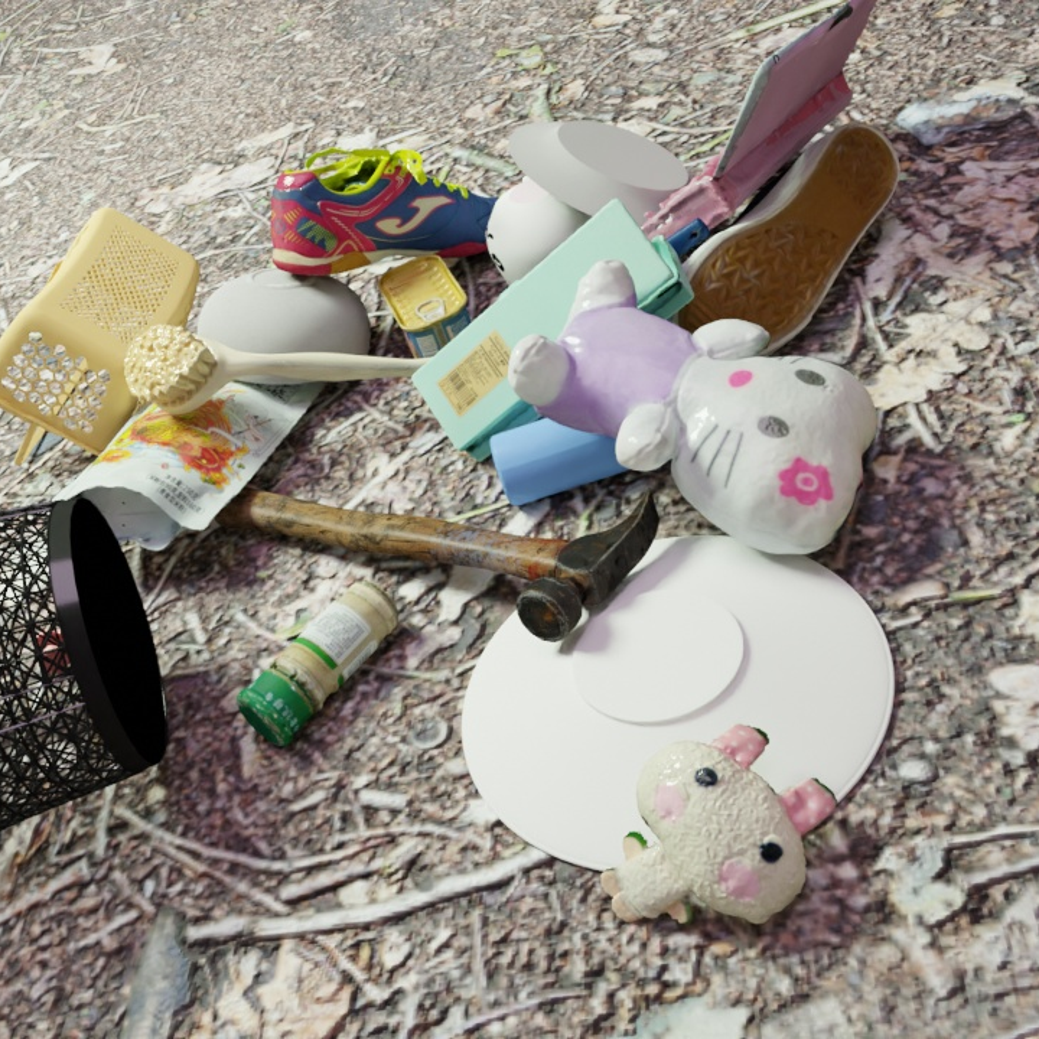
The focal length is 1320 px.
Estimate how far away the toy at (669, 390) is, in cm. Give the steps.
Edges: (516, 343), (850, 512)
Physical span across the line of sight ≈ 21.7 cm
Span in the image = sqrt((850 - 516)^2 + (512 - 343)^2) = 374 px
Depth = focal length * physical span / span in the image = 1320 * 21.7 / 374 = 76.6 cm
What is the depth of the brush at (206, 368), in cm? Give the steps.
Edges: (137, 335), (413, 374)
Physical span across the line of sight ≈ 19.9 cm
Span in the image = sqrt((413 - 137)^2 + (374 - 335)^2) = 279 px
Depth = focal length * physical span / span in the image = 1320 * 19.9 / 279 = 94.2 cm
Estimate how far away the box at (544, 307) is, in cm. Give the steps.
Edges: (442, 432), (668, 243)
Physical span across the line of sight ≈ 19.3 cm
Span in the image = sqrt((668 - 442)^2 + (432 - 243)^2) = 295 px
Depth = focal length * physical span / span in the image = 1320 * 19.3 / 295 = 86.4 cm
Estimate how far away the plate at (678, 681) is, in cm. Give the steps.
Edges: (461, 703), (892, 703)
Physical span across the line of sight ≈ 22.8 cm
Span in the image = 892 - 461 = 431 px
Depth = focal length * physical span / span in the image = 1320 * 22.8 / 431 = 69.8 cm
